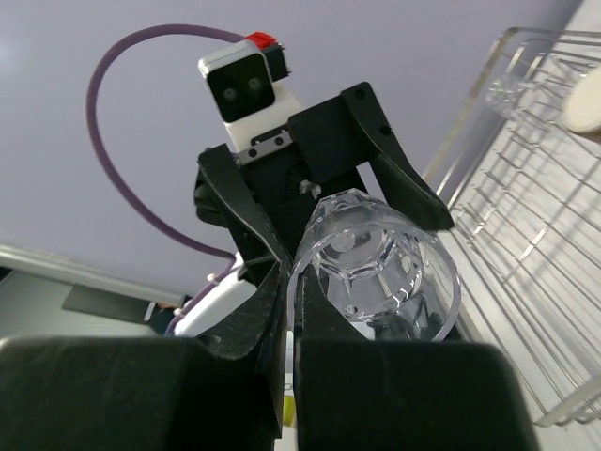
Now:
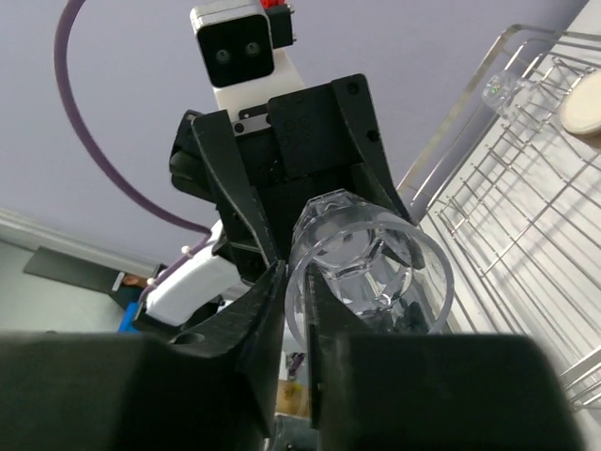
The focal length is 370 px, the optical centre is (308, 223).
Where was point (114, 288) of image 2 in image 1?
[145, 318]
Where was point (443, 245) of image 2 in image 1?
[460, 251]
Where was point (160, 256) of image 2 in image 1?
[188, 285]
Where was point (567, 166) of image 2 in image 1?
[581, 163]
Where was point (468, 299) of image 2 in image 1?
[491, 305]
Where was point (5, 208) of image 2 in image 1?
[42, 250]
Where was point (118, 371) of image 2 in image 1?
on the gripper
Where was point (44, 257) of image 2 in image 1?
[80, 294]
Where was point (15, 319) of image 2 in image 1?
hidden
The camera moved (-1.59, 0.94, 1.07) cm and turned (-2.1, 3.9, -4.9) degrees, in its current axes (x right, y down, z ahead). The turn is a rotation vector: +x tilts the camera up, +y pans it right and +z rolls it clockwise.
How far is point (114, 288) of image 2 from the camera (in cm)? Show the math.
Same point in image 1: (145, 318)
Lens distortion: small
Corrected for the turn = (145, 318) rotated by (2.1, -3.9, 4.9) degrees = (108, 291)
Disparity in x = 108 − 114 = -6 px, too small to triangulate
Depth ≈ 88.5 cm
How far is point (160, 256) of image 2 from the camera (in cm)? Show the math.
Same point in image 1: (188, 285)
Lens distortion: small
Corrected for the turn = (188, 285) rotated by (2.1, -3.9, 4.9) degrees = (156, 261)
Disparity in y = 261 − 256 = 5 px, too small to triangulate
Depth ≈ 80.3 cm
